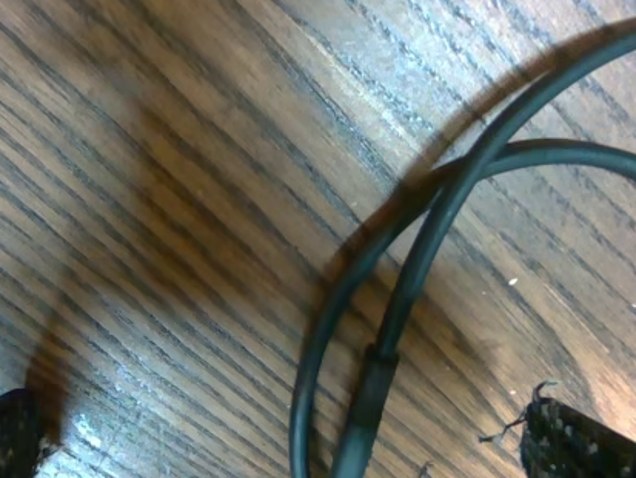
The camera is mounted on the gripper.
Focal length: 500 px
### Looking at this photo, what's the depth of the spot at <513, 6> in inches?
3.4 inches

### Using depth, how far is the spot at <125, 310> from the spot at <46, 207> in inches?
0.9 inches

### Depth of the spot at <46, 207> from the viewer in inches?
3.3 inches

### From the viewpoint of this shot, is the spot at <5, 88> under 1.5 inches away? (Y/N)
N

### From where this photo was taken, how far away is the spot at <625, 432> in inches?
4.7 inches

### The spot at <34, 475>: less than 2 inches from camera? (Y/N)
N

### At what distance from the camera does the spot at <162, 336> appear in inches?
3.7 inches

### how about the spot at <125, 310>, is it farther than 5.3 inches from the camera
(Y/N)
N

